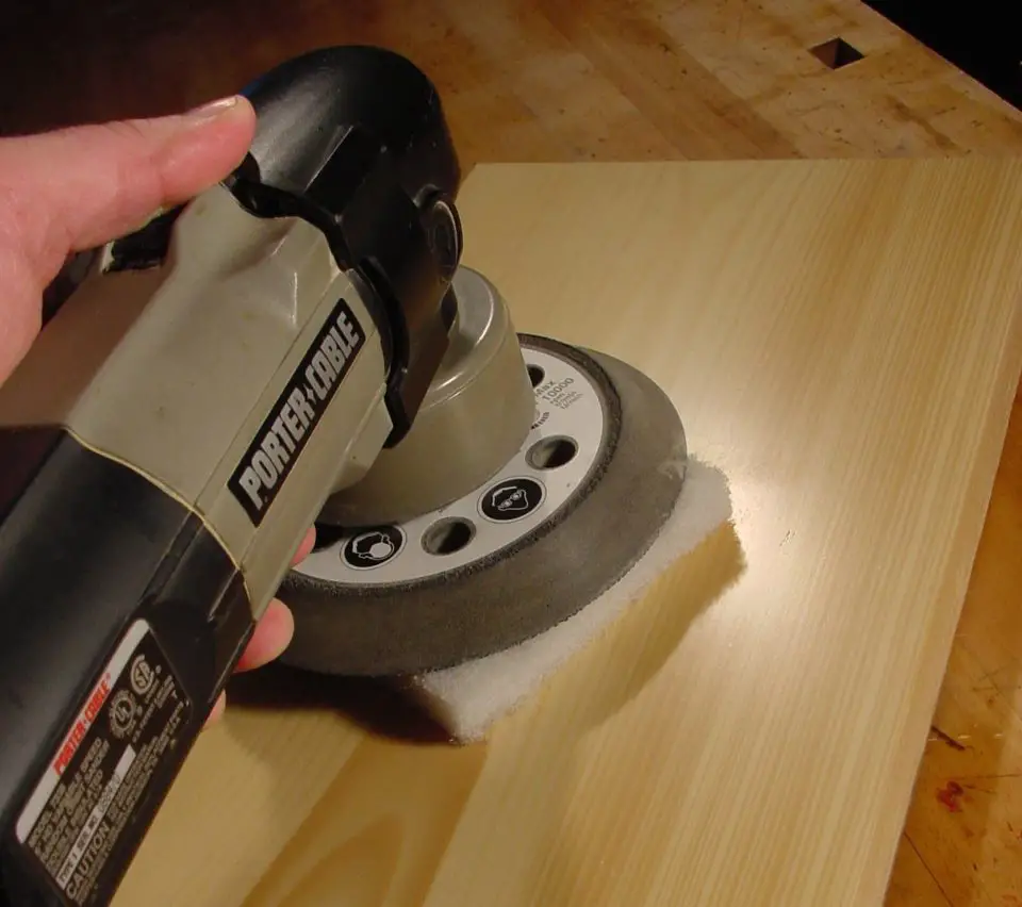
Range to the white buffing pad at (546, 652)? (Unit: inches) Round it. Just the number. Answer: 21
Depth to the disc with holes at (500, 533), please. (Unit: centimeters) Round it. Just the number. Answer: 53
